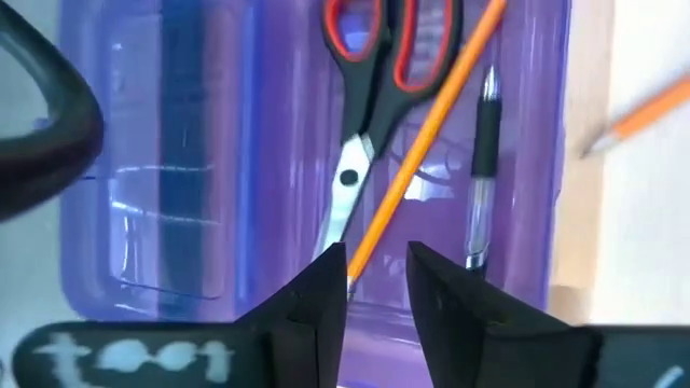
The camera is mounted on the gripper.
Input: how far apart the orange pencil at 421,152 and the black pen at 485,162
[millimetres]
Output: 31
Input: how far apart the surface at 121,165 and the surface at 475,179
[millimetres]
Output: 235
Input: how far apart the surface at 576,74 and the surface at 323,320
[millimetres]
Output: 161
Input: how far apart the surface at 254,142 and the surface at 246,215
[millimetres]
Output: 37
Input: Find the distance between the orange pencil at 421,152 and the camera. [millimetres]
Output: 173
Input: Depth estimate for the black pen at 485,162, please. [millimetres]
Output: 165
